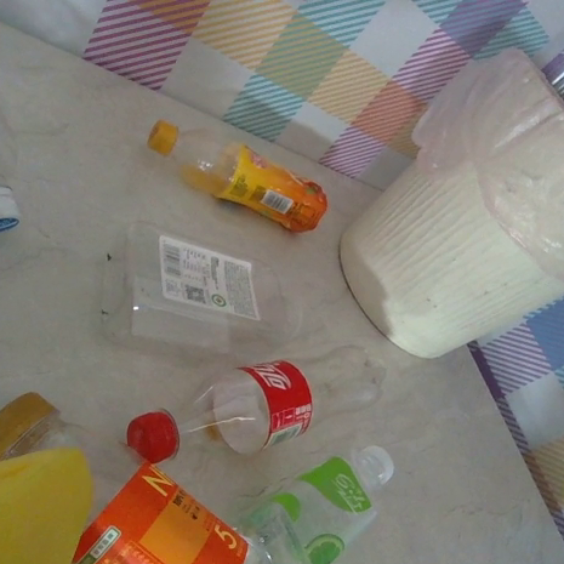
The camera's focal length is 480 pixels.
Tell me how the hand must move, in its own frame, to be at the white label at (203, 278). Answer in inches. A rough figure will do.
4 left, 3 down and 11 forward
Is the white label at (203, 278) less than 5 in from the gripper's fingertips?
no
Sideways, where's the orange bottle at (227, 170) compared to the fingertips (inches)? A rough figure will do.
4 left
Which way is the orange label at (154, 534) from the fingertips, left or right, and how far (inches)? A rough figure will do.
3 left
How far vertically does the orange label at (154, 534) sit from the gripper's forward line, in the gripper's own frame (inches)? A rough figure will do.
5 down
